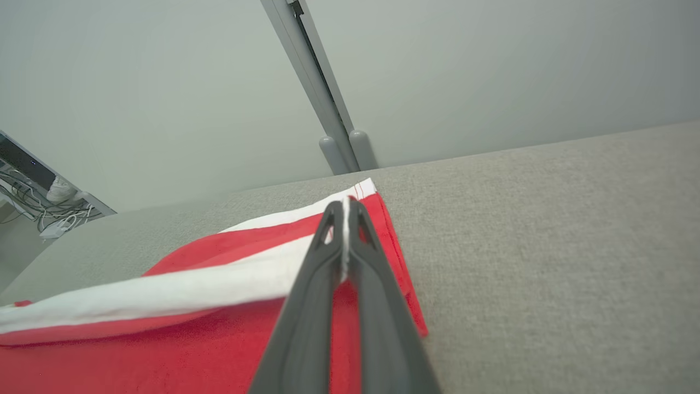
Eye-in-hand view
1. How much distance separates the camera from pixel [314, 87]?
The camera is 0.51 m from pixel [314, 87].
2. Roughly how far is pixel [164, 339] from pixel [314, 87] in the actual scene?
The distance is about 0.45 m.
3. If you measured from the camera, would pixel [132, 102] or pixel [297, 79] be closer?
Pixel [297, 79], I think.
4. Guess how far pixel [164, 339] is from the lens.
Its depth is about 0.19 m.
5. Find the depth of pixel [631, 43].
Roughly 0.36 m from the viewpoint.
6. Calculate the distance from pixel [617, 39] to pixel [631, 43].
Straight line: 0.02 m.
